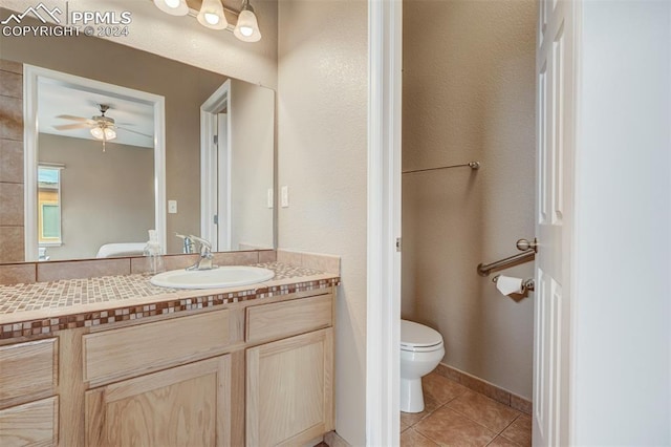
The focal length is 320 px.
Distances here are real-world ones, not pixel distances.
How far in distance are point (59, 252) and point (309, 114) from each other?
3.95 ft

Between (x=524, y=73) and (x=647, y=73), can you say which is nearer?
(x=647, y=73)

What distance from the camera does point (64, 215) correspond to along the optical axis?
49.5 inches

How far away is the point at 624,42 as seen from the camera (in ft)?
2.38

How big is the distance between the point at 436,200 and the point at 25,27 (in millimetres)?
2119

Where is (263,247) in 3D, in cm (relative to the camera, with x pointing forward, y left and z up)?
(175, 40, -13)

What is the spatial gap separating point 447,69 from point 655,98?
144 cm

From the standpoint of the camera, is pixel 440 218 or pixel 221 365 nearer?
pixel 221 365

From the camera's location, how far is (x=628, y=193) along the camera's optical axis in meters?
0.73

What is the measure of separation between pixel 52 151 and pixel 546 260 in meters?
1.86

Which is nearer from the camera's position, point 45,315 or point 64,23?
point 45,315

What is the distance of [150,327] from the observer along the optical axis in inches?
37.4

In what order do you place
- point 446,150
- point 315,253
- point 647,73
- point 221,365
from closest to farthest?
point 647,73
point 221,365
point 315,253
point 446,150

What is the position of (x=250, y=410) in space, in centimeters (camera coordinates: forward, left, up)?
(115, 31, -68)

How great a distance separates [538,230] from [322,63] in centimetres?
118

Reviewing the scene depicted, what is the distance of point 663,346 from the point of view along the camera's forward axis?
745mm

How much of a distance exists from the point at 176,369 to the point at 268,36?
170 centimetres

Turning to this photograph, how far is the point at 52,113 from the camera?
4.05ft

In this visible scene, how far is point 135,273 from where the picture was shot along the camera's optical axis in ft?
4.48

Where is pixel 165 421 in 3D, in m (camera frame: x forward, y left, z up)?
(1.00, 0.54, -0.62)

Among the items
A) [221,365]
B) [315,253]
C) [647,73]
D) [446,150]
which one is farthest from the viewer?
[446,150]

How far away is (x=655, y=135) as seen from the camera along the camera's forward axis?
0.73m

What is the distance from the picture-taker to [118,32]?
134 cm
